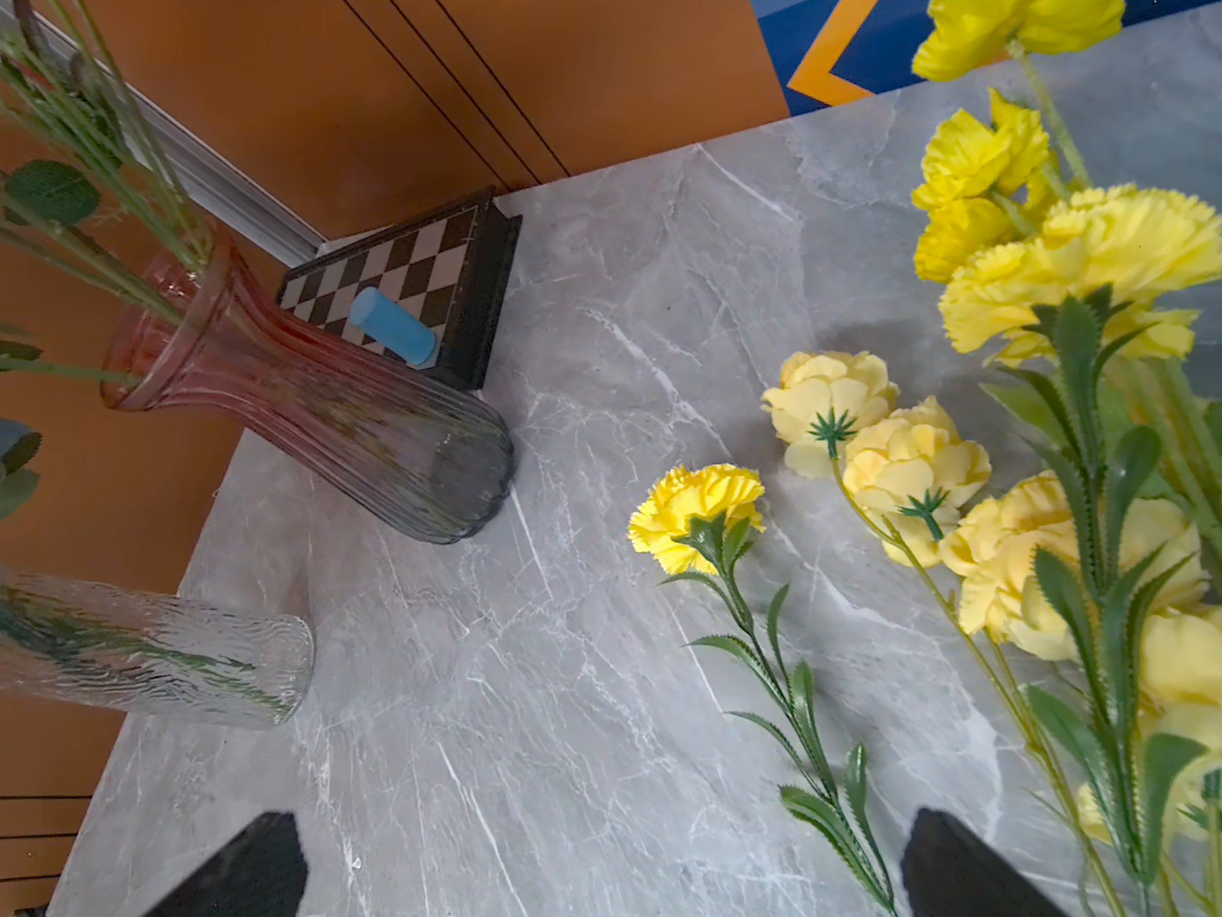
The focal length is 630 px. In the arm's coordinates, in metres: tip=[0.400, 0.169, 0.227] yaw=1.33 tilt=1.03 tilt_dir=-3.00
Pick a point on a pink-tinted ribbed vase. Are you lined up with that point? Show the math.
Pink-tinted ribbed vase: at (309, 410)
Spot straight below the gripper: (873, 832)
Gap right in the picture ≈ -0.230 m
Gap up in the picture ≈ 0.187 m
Picture right, in the arm's axes = (cos(yaw), sin(yaw)) = (cos(1.33), sin(1.33)) = (0.238, 0.971)
Picture up, in the arm's axes = (-sin(yaw), cos(yaw)) = (-0.971, 0.238)
Move = gap right × picture right + gap up × picture up = -0.230 × (0.238, 0.971) + 0.187 × (-0.971, 0.238) = (-0.236, -0.179) m
Goal = tip + move = (0.400, 0.169) + (-0.236, -0.179) = (0.164, -0.010) m
Length of the move = √((-0.236)² + (-0.179)²) = 0.296 m
Lined up (within 0.02 m)? 0.296 ≥ 0.02, so no
